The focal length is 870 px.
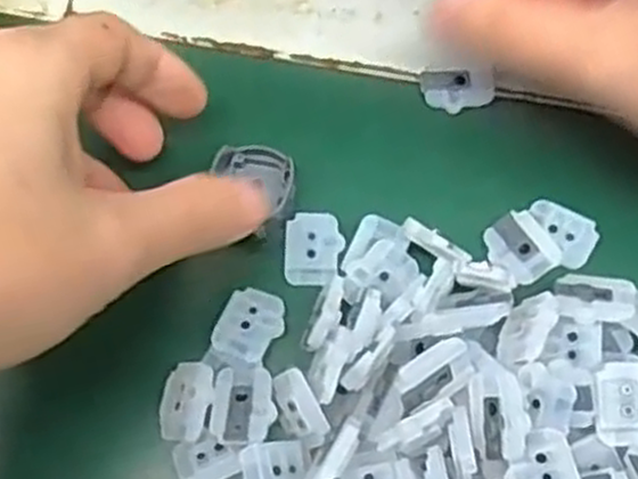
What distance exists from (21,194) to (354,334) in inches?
3.77

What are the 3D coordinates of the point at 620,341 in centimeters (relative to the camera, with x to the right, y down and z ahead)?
(8.5, 2.9, 24.4)

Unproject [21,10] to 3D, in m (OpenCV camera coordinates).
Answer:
(-0.101, -0.077, 0.296)

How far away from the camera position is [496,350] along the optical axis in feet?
0.788

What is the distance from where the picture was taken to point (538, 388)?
0.743 feet

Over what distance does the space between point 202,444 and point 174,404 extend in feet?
0.046

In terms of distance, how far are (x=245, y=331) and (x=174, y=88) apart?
7.3 cm

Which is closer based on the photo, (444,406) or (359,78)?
(444,406)

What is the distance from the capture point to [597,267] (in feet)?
0.845

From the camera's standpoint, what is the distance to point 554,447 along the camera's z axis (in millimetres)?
217

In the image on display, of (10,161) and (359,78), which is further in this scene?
(359,78)

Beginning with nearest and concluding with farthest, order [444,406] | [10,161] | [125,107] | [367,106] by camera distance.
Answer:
[10,161]
[444,406]
[125,107]
[367,106]

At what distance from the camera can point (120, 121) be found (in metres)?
0.254

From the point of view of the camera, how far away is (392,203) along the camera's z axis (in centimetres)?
27.4

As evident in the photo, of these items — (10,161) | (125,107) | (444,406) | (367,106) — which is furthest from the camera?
(367,106)

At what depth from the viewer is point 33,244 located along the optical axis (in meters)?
0.176

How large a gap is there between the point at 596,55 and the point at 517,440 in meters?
0.098

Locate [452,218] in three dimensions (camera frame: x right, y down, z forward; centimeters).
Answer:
(4.2, -0.7, 27.1)

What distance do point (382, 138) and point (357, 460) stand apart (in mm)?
103

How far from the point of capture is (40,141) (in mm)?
186

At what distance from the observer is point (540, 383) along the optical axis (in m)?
0.227

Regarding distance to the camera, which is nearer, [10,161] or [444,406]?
[10,161]
